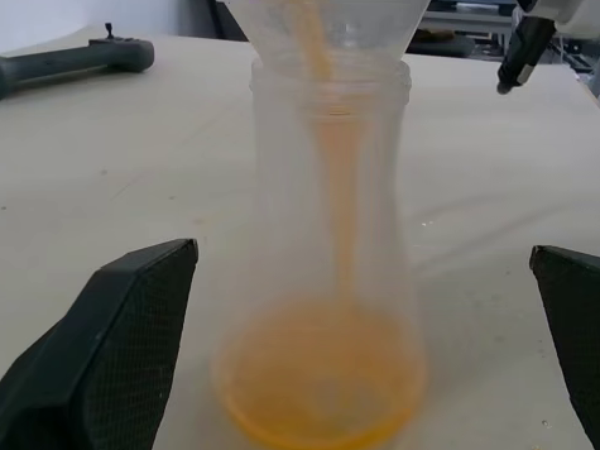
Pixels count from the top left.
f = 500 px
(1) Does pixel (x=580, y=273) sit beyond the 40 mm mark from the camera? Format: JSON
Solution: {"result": true}
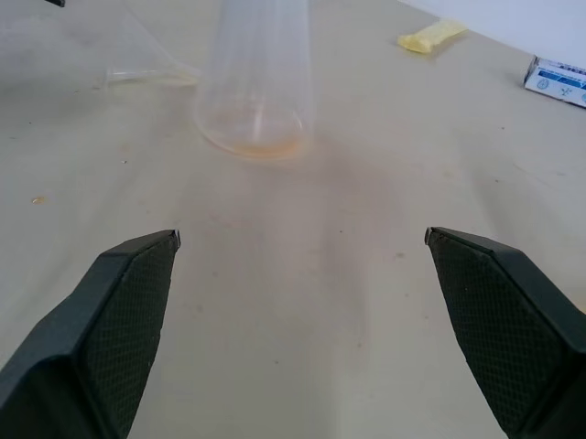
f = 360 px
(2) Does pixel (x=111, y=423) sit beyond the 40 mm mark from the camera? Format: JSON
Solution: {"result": true}
